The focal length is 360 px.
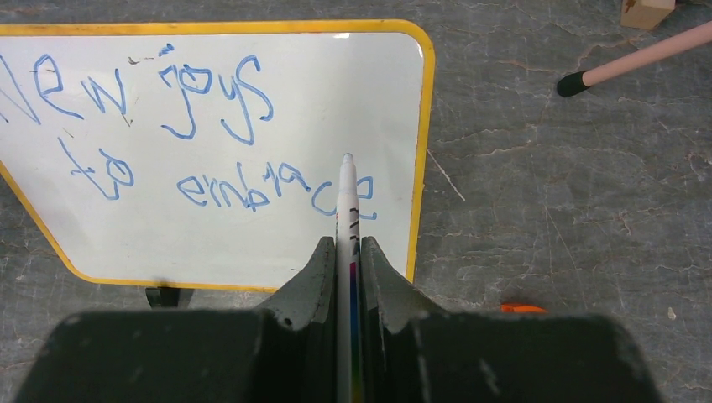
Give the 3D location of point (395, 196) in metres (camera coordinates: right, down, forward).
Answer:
(0.028, -0.005, 0.243)

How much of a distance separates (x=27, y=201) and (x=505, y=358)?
356 millimetres

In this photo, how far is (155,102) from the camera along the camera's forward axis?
21.6cm

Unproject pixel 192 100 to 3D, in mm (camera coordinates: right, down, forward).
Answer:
(-96, -61, 214)

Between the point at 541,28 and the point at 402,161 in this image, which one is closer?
the point at 402,161

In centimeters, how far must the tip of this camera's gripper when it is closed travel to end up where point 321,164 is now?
9.6

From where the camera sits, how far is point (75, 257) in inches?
12.03

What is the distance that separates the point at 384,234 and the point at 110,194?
20.1 cm

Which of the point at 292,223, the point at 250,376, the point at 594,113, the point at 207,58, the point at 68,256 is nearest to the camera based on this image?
the point at 250,376

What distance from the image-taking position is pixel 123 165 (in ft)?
0.805

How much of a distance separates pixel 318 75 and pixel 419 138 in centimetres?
6.9

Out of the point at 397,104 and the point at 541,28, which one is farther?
the point at 541,28

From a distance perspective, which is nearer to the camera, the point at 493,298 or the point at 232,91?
the point at 232,91

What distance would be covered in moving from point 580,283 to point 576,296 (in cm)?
1.3

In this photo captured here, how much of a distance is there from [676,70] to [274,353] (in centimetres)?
47.9

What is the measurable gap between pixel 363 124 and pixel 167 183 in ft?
0.472

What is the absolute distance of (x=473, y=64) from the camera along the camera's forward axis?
36.6cm

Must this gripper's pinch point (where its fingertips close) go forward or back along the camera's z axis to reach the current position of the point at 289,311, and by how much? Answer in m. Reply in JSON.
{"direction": "back", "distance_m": 0.075}

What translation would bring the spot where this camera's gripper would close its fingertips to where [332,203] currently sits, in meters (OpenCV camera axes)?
(-0.014, -0.017, 0.103)

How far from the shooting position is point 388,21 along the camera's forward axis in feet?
0.604

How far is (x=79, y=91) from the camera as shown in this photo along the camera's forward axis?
0.709ft

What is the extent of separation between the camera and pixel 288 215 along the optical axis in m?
0.261

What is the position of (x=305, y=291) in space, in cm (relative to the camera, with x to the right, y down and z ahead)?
(-1.2, 2.2, 8.8)

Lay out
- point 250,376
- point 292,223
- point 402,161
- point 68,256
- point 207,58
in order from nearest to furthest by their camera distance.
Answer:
1. point 250,376
2. point 207,58
3. point 402,161
4. point 292,223
5. point 68,256

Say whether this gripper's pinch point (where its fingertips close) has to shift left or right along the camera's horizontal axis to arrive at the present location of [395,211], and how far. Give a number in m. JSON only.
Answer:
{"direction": "right", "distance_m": 0.029}

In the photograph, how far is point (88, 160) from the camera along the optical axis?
0.245 meters

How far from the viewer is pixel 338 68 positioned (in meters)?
0.197
